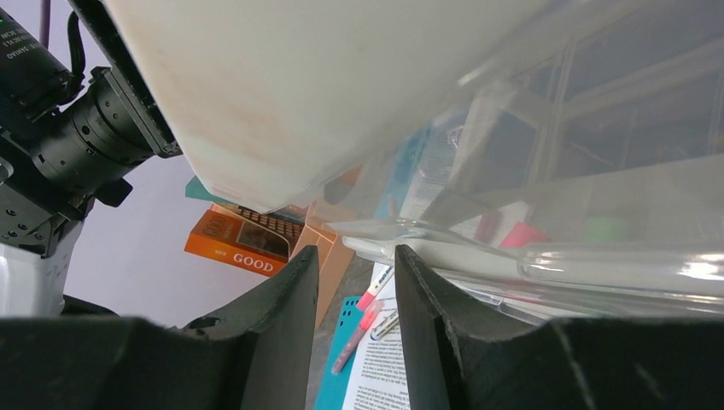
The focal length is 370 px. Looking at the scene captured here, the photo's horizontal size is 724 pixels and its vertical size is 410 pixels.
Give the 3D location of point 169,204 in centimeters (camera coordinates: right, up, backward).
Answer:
(-46.5, 0.4, -89.6)

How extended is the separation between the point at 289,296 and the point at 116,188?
277 mm

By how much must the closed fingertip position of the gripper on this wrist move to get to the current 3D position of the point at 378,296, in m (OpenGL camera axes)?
(0.024, -0.094, -0.305)

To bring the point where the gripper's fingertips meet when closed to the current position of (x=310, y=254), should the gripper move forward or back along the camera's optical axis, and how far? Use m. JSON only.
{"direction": "back", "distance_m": 0.024}

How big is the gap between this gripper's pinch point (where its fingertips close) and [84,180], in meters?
0.233

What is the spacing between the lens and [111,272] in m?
0.843

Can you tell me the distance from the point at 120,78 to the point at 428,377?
0.684 ft

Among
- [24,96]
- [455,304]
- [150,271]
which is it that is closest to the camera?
[455,304]

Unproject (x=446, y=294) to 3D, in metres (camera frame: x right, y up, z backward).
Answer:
(0.021, -0.022, -0.090)

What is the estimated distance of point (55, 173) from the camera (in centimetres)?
25.9

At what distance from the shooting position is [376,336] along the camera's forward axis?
413 millimetres

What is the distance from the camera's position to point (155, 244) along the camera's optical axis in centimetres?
87.8

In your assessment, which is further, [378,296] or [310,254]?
[378,296]

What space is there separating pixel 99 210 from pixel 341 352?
0.716m

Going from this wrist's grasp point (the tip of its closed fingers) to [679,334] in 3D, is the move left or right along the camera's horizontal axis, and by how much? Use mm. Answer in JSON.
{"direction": "right", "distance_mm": 31}

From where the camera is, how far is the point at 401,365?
362 mm

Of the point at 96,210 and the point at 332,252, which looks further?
the point at 96,210

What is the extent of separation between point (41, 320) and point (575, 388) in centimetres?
4.9

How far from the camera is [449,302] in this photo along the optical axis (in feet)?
0.278

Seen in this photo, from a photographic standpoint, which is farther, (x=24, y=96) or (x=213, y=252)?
(x=213, y=252)

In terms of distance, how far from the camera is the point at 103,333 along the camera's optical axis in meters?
0.033

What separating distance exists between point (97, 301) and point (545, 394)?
102.1 centimetres

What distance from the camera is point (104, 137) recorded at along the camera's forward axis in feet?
0.798

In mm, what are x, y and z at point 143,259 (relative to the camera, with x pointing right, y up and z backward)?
(-513, -125, -866)

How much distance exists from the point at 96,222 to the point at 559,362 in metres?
1.021

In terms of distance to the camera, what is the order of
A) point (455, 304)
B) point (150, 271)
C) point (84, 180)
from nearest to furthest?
point (455, 304) → point (84, 180) → point (150, 271)

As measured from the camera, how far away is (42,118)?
0.248 metres
